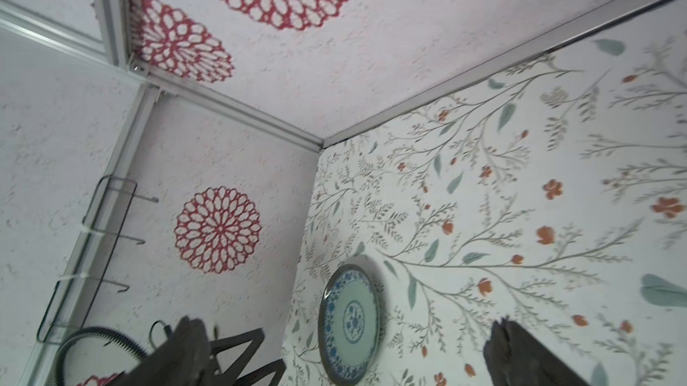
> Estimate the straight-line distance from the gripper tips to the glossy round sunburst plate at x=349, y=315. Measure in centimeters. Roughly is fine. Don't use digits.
Thirty-eight centimetres.
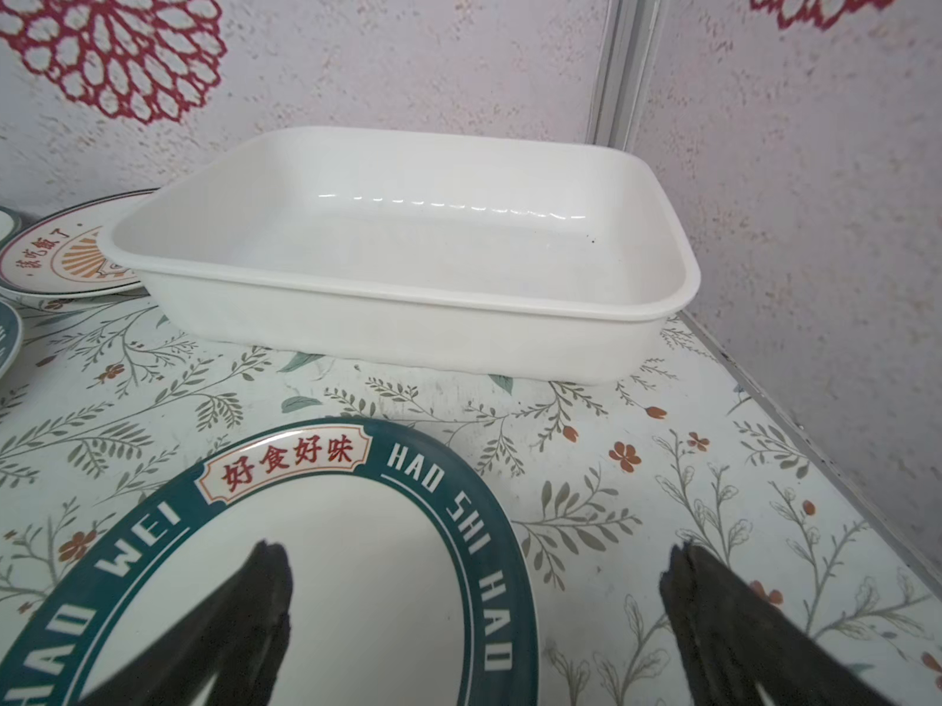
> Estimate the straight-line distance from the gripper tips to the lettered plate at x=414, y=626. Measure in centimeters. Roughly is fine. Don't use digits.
Nine centimetres.
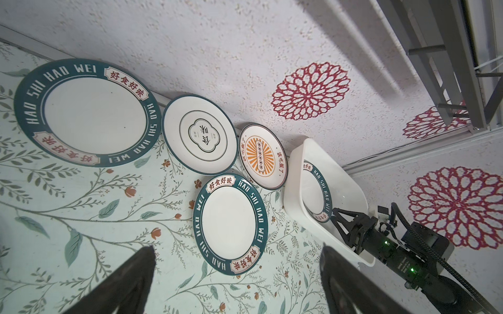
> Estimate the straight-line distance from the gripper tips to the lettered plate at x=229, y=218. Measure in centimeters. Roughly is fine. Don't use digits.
Twenty-nine centimetres.
